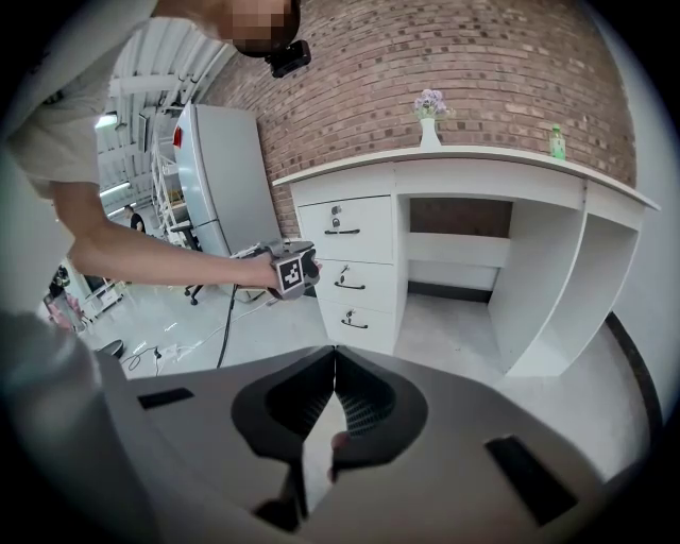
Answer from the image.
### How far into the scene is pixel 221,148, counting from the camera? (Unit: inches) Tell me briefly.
I'd estimate 31.3 inches.

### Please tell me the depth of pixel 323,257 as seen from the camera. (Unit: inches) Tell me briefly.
Maybe 21.5 inches.

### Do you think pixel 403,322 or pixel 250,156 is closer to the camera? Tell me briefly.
Looks like pixel 403,322.

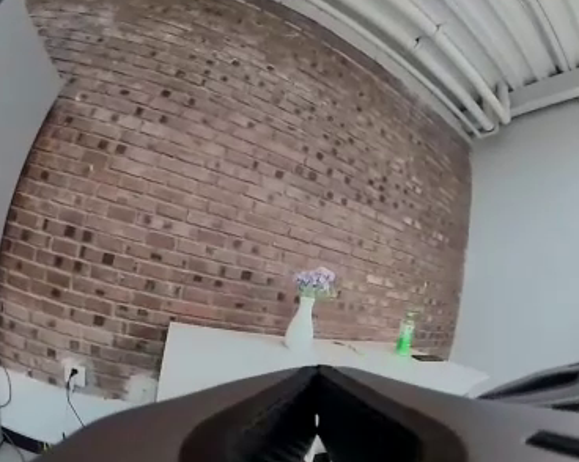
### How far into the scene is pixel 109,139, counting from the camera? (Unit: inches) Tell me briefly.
I'd estimate 32.1 inches.

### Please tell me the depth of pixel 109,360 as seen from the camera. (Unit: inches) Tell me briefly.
Maybe 29.0 inches.

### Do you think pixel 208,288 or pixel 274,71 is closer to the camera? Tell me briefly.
Looks like pixel 208,288.

